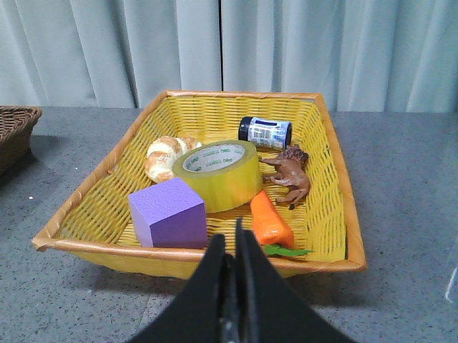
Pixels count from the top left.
> How far forward must the end effector still travel before its fingertips draw even with the croissant, in meters? Just the number.
0.353
> How far are the tips of the gripper jaws from the brown toy animal, in meters? Just the number.
0.354
> distance gripper fingertips→the tape, in meters? Just the number.
0.283
> Right or left: which way to slide the gripper toward the small dark jar?
right
> How far are the pincers' tips from the yellow basket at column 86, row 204, in meters? Just the number.
0.309
> The gripper must shift which way to line up with the carrot, left or right?
right
> What's the fingertip-to-target distance if the target is the purple block, in meters? Just the number.
0.231
